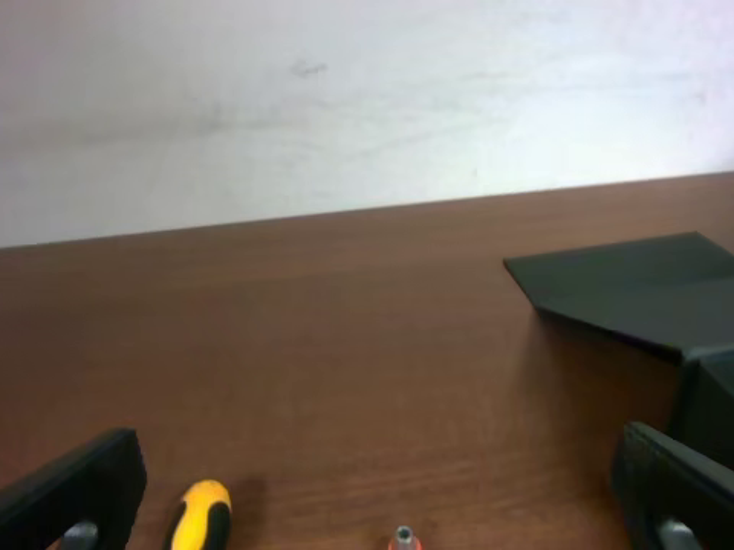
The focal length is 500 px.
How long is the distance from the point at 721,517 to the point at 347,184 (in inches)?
22.79

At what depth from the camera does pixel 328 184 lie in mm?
619

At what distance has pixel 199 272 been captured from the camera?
528 millimetres

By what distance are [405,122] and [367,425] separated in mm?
387

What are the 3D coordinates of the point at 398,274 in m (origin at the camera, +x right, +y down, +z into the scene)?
(0.031, -0.001, 0.486)

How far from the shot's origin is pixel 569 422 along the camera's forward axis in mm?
306

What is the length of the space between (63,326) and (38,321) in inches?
1.29

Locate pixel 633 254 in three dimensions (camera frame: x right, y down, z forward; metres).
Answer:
(0.260, -0.020, 0.475)

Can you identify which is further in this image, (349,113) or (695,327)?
(349,113)

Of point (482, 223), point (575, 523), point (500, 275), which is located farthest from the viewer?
point (482, 223)

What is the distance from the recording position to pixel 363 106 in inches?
22.61

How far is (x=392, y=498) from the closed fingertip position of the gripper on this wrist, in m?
0.200

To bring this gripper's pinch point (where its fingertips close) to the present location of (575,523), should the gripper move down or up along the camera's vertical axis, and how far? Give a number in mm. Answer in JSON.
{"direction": "down", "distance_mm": 93}

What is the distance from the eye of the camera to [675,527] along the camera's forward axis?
79 millimetres

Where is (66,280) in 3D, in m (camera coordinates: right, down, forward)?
(-0.322, 0.006, 0.539)

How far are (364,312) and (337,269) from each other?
0.278 ft

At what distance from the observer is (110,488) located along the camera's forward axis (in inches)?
3.37

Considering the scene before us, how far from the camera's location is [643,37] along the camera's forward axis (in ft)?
1.801

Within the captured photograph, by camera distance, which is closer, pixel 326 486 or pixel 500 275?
pixel 326 486

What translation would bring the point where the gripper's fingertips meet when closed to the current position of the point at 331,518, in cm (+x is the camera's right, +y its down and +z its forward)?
(-2.1, 9.7, 17.1)

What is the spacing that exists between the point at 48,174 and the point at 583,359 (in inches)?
24.11

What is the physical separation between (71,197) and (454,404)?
0.534 meters

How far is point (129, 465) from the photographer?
0.092m

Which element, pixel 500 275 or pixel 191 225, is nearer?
pixel 500 275

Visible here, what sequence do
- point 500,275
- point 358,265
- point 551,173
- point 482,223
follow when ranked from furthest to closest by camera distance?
point 551,173
point 482,223
point 358,265
point 500,275

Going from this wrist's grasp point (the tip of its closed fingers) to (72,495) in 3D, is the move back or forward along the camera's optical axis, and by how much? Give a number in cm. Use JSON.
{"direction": "back", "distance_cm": 2.0}

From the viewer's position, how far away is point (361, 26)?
533 millimetres
